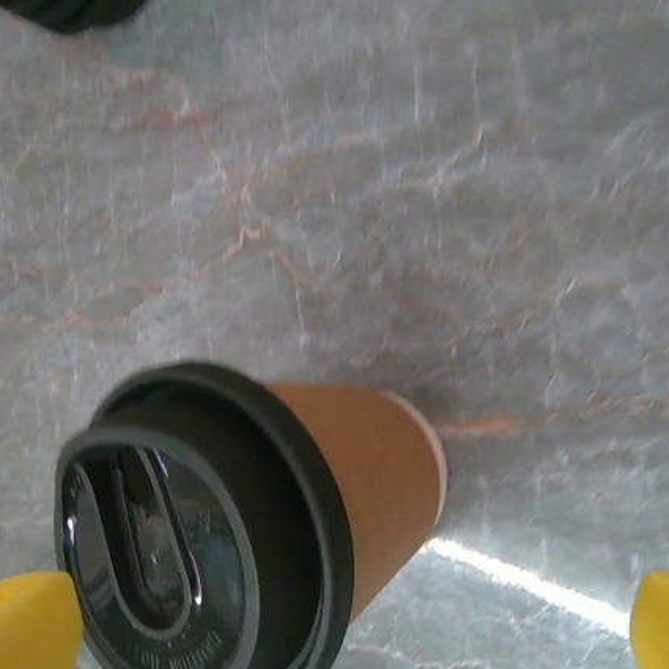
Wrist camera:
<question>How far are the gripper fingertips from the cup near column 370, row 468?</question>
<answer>Roughly 6.3 centimeters.</answer>
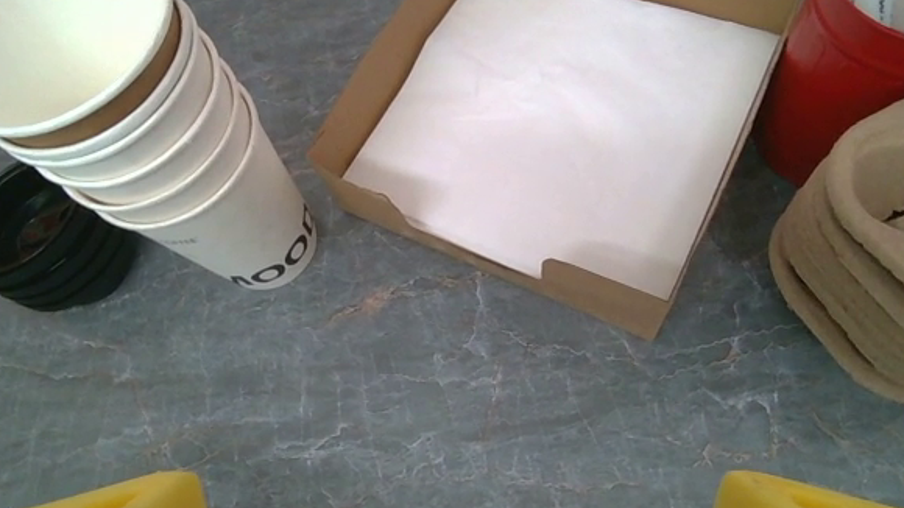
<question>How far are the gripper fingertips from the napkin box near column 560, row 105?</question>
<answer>Roughly 30.8 centimeters.</answer>
